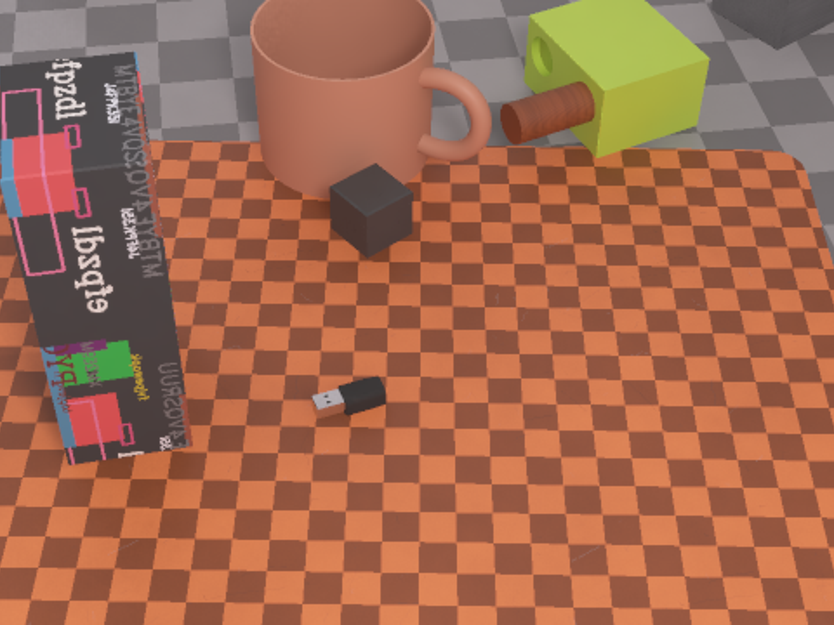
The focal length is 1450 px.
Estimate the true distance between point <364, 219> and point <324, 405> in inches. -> roughly 4.0 inches
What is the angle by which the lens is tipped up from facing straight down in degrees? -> roughly 45 deg
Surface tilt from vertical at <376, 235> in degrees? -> roughly 0 deg
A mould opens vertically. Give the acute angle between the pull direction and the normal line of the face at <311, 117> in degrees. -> roughly 89 deg
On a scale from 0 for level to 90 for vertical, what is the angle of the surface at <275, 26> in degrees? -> roughly 90 deg
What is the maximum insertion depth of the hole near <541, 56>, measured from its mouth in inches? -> roughly 0.2 inches
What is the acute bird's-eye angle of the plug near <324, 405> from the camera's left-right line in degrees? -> roughly 21 deg
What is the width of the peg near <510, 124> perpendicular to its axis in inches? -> roughly 0.8 inches
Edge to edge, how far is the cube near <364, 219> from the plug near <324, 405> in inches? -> roughly 3.2 inches
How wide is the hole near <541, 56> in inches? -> roughly 0.8 inches
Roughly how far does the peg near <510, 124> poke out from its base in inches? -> roughly 1.7 inches
